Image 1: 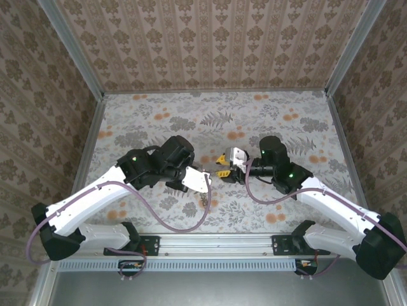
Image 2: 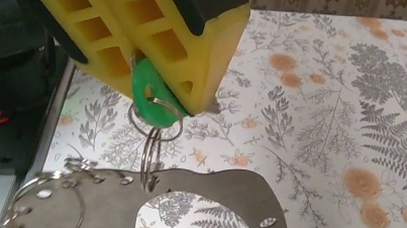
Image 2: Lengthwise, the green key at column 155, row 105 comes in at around 2.0 centimeters.
